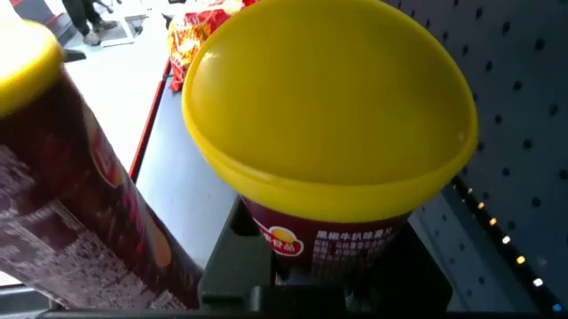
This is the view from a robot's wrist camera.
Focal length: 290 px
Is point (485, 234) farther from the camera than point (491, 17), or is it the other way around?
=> Point (485, 234)
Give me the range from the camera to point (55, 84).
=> 3.8 in
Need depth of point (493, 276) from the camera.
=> 7.8 in
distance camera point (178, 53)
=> 17.8 in
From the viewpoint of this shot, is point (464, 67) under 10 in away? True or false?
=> True
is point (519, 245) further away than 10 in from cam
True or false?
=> False
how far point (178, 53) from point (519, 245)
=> 18.4 in
